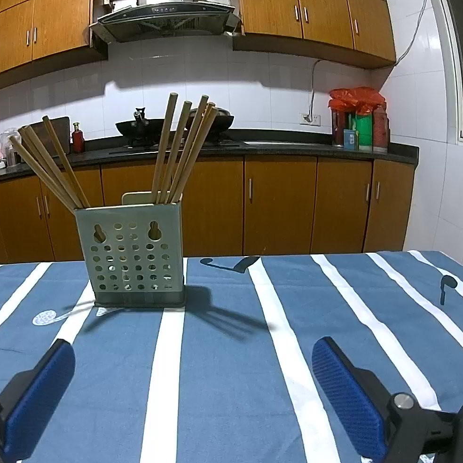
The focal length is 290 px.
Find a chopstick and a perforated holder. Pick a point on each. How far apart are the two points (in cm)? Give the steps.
Chopstick: pixel (210, 115), depth ≈ 24.8 cm
Perforated holder: pixel (131, 245), depth ≈ 34.8 cm
Difference in the image plane ≈ 14.9 cm
Depth difference = 34.8 − 24.8 = 10.0 cm
Straight-line distance = √(difference in the image plane² + depth difference²) = √(14.9² + 10.0²) = 17.9 cm
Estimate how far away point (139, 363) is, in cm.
28.9
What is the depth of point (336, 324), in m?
0.33
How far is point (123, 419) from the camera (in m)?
0.22
